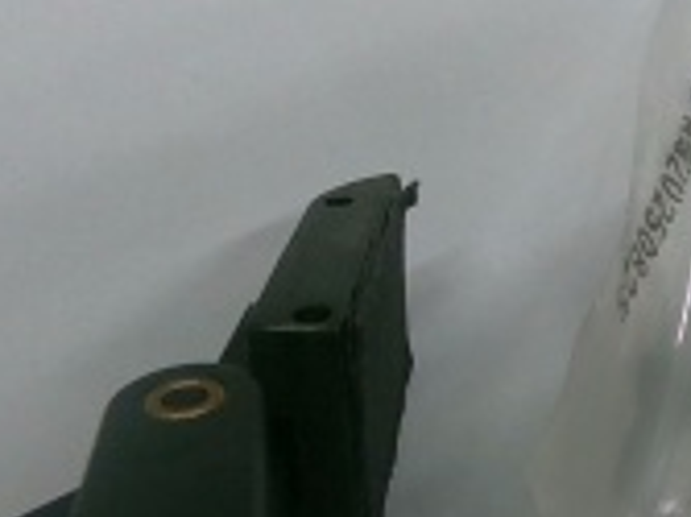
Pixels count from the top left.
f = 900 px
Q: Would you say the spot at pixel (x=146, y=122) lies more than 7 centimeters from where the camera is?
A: Yep.
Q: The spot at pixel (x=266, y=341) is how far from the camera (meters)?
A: Around 0.074 meters.
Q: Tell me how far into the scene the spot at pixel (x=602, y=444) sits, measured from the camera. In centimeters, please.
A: It's about 10.1 centimeters away.
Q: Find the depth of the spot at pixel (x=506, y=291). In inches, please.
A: 4.3 inches.
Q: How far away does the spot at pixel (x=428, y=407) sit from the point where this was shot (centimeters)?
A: Roughly 10.4 centimeters from the viewpoint.
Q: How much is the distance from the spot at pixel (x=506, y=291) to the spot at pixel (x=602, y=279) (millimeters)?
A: Close to 12 millimeters.
